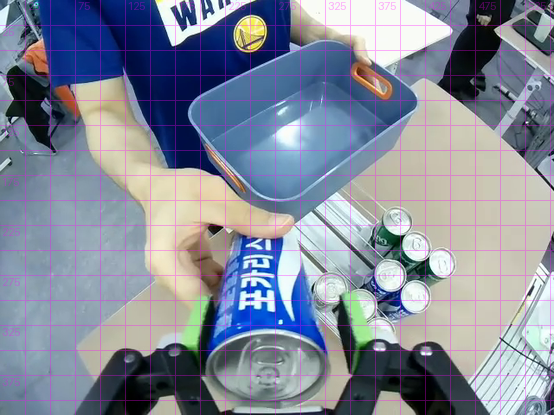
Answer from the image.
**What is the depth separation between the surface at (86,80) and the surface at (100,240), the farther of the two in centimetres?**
123.8

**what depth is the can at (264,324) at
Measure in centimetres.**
10.7

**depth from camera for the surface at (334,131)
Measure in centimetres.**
47.3

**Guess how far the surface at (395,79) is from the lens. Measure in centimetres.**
40.6

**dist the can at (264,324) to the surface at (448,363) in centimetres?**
6.7

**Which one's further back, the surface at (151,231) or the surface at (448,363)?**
surface at (151,231)

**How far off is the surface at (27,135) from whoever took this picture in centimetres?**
186.2

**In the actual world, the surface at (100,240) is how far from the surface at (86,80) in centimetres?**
149.2

